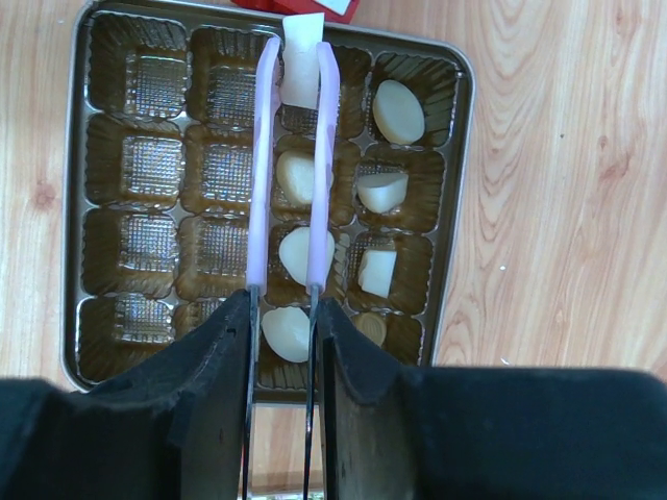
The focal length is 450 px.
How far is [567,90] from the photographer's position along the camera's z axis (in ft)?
0.942

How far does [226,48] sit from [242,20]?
2.3 cm

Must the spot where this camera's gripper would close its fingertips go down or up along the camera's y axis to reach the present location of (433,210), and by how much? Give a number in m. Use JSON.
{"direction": "up", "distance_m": 0.037}

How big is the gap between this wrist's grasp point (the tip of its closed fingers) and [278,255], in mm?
99

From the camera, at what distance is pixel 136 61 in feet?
0.746

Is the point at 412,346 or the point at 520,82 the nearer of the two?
the point at 412,346

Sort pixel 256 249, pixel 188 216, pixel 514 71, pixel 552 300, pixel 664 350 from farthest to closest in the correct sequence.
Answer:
1. pixel 664 350
2. pixel 552 300
3. pixel 514 71
4. pixel 188 216
5. pixel 256 249

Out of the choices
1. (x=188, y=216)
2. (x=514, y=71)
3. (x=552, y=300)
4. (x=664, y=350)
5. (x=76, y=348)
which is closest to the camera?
(x=76, y=348)

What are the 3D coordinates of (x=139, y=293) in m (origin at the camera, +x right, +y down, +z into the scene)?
(-0.102, 0.023, 0.228)

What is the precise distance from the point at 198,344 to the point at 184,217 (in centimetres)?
14.4

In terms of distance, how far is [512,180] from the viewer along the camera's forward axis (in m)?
0.289

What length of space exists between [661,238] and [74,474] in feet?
1.212

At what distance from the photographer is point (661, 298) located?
323 millimetres

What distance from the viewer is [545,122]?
0.288 metres

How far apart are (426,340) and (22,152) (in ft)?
0.788

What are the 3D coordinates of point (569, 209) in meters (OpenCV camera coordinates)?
(0.152, -0.026, 0.300)

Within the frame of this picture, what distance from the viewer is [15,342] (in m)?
0.245

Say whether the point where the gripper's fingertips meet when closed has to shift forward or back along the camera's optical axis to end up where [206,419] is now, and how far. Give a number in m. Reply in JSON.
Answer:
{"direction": "back", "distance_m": 0.068}

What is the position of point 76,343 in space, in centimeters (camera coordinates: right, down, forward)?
(-12.2, 4.4, 20.2)

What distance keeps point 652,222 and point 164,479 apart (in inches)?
13.76

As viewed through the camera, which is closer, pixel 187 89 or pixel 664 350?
pixel 187 89

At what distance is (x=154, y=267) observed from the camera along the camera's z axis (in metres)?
0.234

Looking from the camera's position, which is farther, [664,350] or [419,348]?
[664,350]

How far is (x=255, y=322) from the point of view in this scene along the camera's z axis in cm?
14.6

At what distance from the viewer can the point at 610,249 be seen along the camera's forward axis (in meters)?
0.310

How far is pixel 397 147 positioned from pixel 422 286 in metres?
0.074

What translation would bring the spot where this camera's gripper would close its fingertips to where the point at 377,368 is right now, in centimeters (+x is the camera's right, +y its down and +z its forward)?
(2.5, 0.5, -6.4)
